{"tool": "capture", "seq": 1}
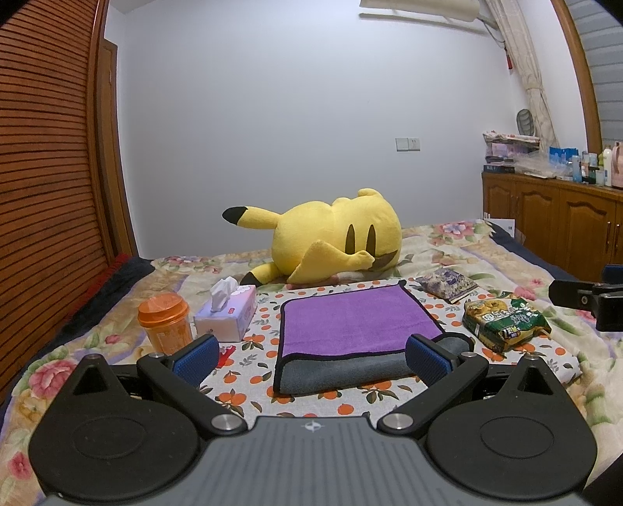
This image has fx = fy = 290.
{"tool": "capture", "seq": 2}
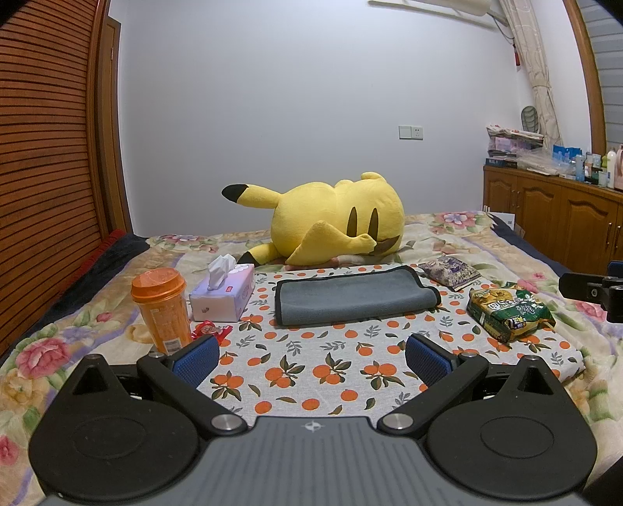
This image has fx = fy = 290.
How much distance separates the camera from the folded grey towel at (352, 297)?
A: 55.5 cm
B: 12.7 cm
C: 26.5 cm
A: 55.5 cm
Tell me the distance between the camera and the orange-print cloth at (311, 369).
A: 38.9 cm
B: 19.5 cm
A: 38.9 cm
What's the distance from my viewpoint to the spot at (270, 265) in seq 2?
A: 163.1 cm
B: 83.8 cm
B: 83.8 cm
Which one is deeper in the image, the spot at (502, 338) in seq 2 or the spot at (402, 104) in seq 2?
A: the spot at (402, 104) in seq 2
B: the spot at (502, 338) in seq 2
A: the spot at (402, 104) in seq 2
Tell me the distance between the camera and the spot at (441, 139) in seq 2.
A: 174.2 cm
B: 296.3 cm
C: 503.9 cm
A: 174.2 cm
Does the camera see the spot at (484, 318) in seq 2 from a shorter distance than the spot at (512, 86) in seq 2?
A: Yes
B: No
A: Yes
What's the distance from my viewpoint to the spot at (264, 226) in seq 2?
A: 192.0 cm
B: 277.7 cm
A: 192.0 cm
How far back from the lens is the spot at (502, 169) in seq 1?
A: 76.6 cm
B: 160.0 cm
B: 160.0 cm
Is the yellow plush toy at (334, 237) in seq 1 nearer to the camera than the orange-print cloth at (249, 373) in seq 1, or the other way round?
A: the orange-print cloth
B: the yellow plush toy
A: the orange-print cloth
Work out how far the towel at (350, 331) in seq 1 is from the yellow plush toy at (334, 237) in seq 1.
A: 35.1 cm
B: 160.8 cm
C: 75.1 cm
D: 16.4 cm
A: 35.1 cm
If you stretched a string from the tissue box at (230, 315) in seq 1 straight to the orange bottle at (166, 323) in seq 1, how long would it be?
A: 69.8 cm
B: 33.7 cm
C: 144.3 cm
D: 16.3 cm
D: 16.3 cm
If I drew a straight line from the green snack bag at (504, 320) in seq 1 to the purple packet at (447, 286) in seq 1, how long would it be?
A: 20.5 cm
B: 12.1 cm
A: 20.5 cm
